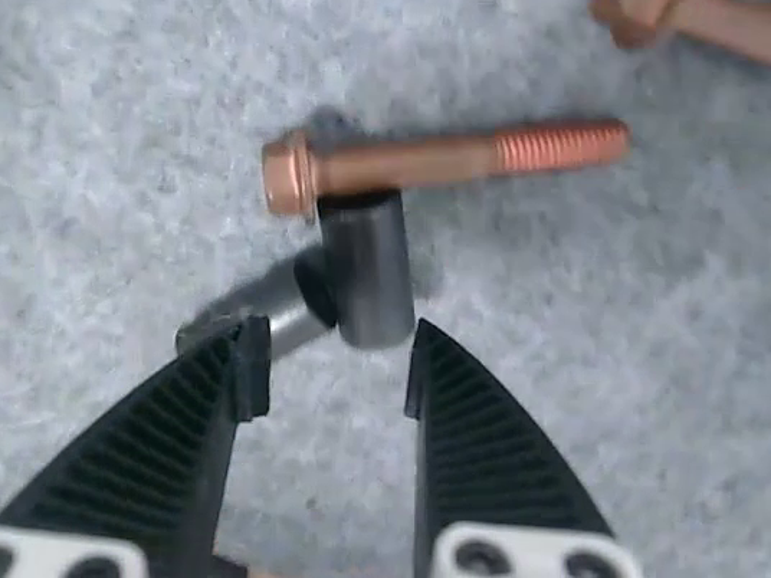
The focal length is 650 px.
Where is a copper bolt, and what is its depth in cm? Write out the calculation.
Pixel: (440, 163)
Edge pixels: (264, 174), (618, 159)
Size in pixels = sqrt((618 - 264)**2 + (174 - 159)**2) = 354 px
Real size ~ 7.3 cm
Distance from the camera = focal length * real size / size in pixels = 650 * 7.3 / 354 = 13.4 cm
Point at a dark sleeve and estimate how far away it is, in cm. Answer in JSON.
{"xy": [367, 269], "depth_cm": 13.6}
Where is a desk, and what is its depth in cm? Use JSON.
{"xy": [23, 105], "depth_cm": 13.7}
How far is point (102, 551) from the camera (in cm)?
7.3
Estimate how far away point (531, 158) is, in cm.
13.3
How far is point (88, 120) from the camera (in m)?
0.14
